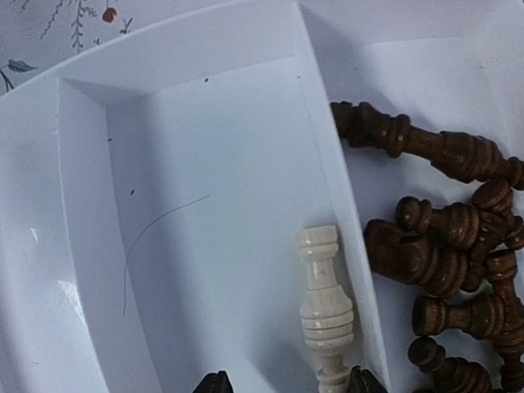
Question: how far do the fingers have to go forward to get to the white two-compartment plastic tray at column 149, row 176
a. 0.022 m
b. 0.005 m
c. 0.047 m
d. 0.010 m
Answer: c

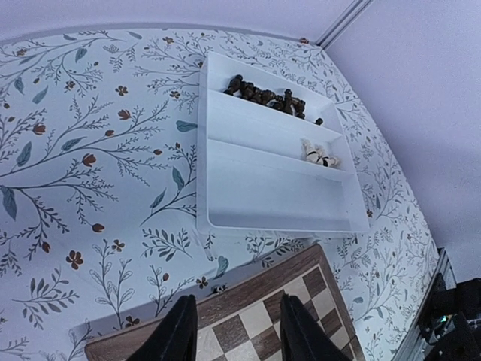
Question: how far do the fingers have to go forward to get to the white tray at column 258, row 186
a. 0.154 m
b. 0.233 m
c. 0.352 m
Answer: b

